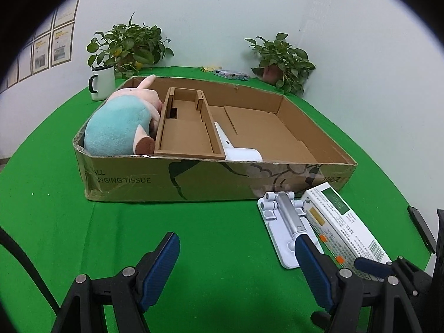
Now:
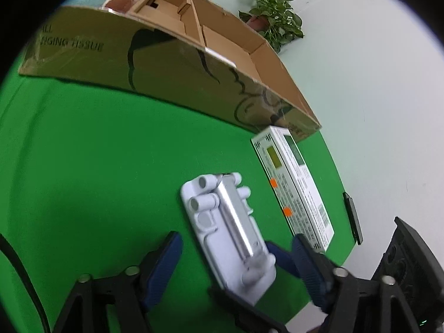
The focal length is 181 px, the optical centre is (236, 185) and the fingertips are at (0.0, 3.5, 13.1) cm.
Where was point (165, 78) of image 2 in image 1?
[206, 187]
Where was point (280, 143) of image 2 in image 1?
[318, 203]
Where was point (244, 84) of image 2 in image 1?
[269, 170]
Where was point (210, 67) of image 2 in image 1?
[235, 169]
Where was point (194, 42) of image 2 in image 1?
[215, 157]
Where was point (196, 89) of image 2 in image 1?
[233, 186]
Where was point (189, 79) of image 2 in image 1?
[225, 182]
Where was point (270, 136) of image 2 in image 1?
[309, 199]
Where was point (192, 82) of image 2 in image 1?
[228, 183]
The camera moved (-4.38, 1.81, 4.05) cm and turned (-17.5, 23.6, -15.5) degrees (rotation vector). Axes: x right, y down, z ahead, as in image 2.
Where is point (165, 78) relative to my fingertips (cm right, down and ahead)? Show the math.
In image 1: (206, 187)
Lens distortion: too large to triangulate
Estimated depth ≈ 13.5 cm
Right of the camera ≈ -6.5 cm
Down from the camera ≈ -9.7 cm
From the fingertips = (right, down, depth) - fingertips = (-6.5, -9.7, 13.5) - (0.0, 3.5, 13.1) = (-6.5, -13.2, 0.4) cm
Would the fingertips close on that exact spot? no
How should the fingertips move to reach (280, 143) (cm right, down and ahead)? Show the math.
In image 1: (318, 203)
Lens distortion: too large to triangulate
Estimated depth ≈ 22.4 cm
Right of the camera ≈ 5.7 cm
Down from the camera ≈ -5.4 cm
From the fingertips = (right, down, depth) - fingertips = (5.7, -5.4, 22.4) - (0.0, 3.5, 13.1) = (5.7, -8.9, 9.3) cm
Would the fingertips close on that exact spot? no
